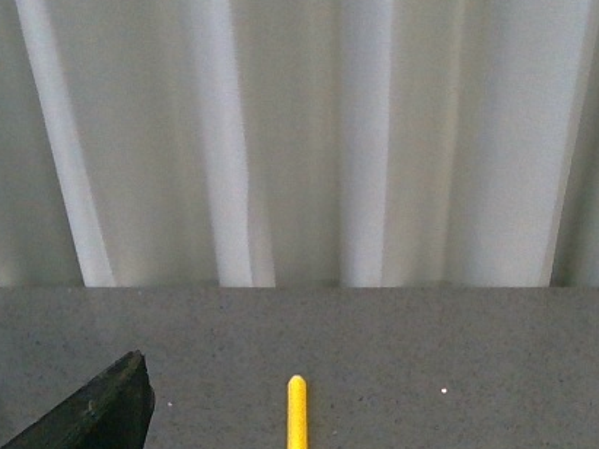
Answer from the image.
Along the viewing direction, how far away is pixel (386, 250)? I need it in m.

0.629 m

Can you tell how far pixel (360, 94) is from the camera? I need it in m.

0.560 m

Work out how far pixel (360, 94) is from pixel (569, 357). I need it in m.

0.318 m

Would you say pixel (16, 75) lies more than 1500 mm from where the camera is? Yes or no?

no

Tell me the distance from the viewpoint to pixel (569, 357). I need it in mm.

524 mm

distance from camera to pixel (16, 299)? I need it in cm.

65.5 cm

